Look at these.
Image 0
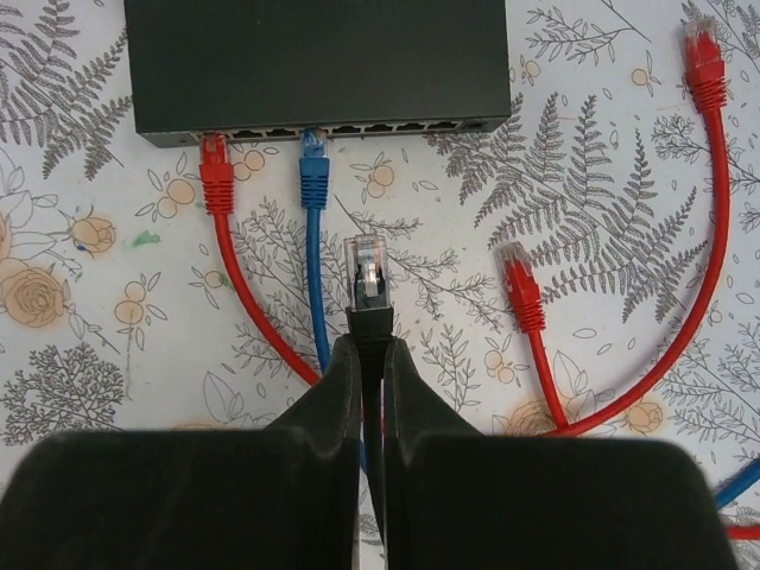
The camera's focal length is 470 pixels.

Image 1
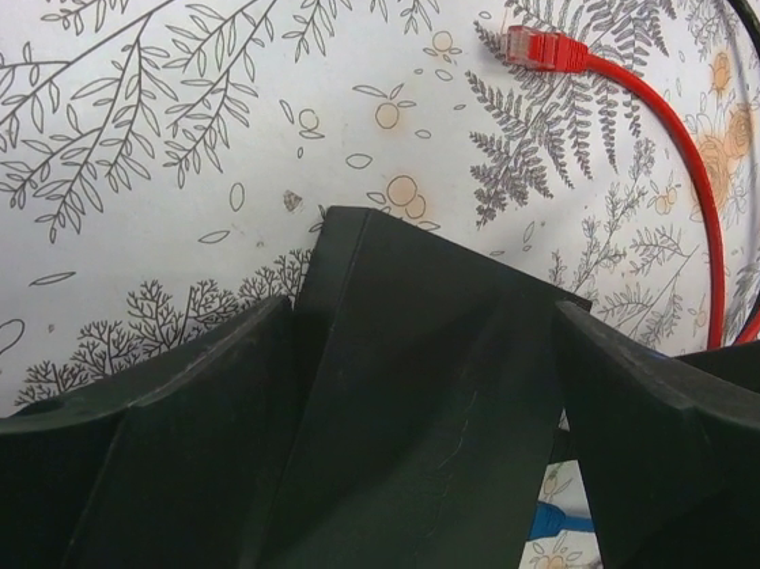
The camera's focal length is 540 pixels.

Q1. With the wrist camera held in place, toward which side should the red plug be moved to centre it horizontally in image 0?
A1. Right.

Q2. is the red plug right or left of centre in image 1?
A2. Right.

